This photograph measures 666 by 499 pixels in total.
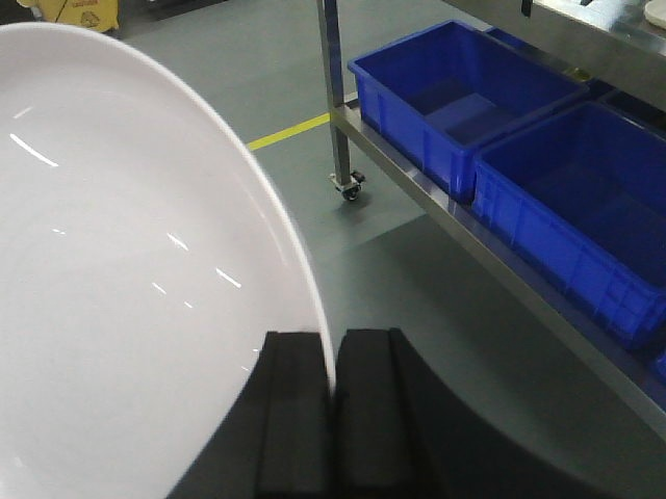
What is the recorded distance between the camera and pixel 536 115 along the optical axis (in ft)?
3.485

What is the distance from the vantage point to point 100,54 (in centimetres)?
13.8

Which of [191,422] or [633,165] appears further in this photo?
[633,165]

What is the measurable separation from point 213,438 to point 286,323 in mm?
60

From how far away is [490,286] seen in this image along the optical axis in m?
1.460

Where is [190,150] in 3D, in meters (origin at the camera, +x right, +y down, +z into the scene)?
(-0.040, -0.023, 0.146)

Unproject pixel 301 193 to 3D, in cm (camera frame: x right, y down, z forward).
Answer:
(-11.3, -13.3, 181.3)

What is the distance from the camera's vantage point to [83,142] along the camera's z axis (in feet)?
0.525

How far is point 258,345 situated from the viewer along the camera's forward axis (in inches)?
5.90

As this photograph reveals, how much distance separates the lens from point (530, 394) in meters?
1.230

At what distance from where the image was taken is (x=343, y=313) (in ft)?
4.718

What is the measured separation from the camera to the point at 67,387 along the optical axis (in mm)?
167

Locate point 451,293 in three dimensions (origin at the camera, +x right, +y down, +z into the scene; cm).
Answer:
(33.3, 17.7, 145.3)

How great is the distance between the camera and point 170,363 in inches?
6.28

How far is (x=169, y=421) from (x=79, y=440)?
0.103ft

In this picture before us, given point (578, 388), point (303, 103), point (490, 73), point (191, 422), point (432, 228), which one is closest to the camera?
point (191, 422)

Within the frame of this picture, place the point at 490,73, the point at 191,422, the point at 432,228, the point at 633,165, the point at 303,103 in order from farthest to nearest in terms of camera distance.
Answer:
the point at 303,103, the point at 432,228, the point at 490,73, the point at 633,165, the point at 191,422

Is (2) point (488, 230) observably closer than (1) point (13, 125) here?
No

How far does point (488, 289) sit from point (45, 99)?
55.64 inches

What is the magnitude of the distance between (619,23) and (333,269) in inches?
41.40

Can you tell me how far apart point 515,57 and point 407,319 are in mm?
721

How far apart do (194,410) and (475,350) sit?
1260 millimetres
